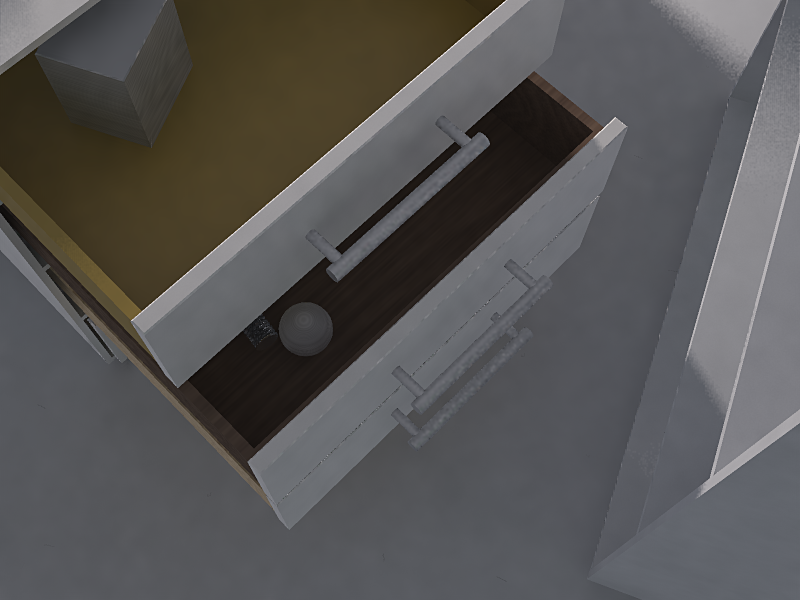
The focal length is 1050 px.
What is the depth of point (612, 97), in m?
1.14
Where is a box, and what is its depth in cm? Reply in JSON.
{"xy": [119, 67], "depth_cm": 65.6}
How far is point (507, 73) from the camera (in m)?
0.72
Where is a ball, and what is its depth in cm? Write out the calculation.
Position in the image: (305, 329)
Edge pixels: (279, 329), (332, 329)
Apparent size = 332 - 279 = 53 px
Real size ≈ 3.8 cm
Distance = focal length × real size / apparent size = 1050 × 3.8 / 53 = 75.3 cm
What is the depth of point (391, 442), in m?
0.99
